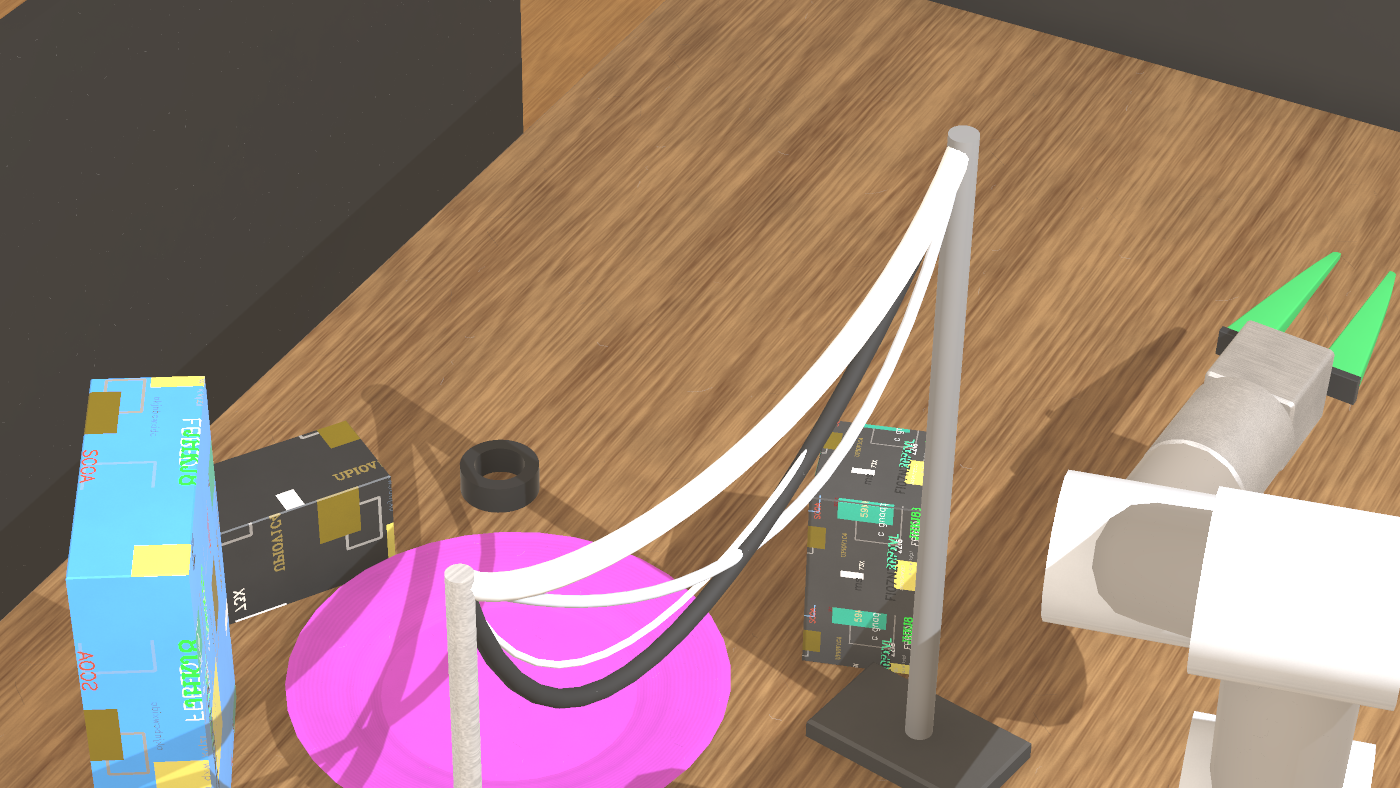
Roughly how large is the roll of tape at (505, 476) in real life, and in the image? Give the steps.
Actual span ≈ 4.9 cm
Edge pixels: (460, 476), (538, 476)
Span in the image = 538 − 460 = 78 px
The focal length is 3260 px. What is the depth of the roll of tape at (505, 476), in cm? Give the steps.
Depth = focal length × actual span ÷ span in the image = 3260 × 4.9 ÷ 78 = 204.8 cm
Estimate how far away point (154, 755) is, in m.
1.715
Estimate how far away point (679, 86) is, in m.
2.457
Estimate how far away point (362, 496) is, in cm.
196.6
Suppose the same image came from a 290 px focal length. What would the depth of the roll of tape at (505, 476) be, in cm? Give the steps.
Depth = focal length × actual span ÷ span in the image = 290 × 4.9 ÷ 78 = 18.2 cm
